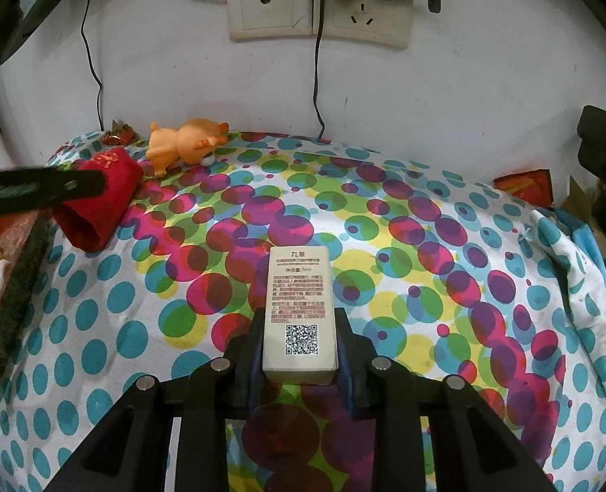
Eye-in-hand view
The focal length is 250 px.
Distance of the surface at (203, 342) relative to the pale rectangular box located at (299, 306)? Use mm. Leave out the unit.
59

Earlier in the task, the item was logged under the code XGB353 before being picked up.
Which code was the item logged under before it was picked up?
The item was logged under the code XGB353.

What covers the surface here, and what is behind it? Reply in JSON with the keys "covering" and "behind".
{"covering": "white cloth with multicoloured dots", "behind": "pale wall with electrical outlets"}

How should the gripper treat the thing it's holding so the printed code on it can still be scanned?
Hold it gently by its sides and keep the jaws off the printed face so the code isn't covered or scuffed.

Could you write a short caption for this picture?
A robotic gripper holds a small pale box above a colourful dotted cloth, with an orange toy animal in the background.

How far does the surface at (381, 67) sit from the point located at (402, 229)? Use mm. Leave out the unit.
151

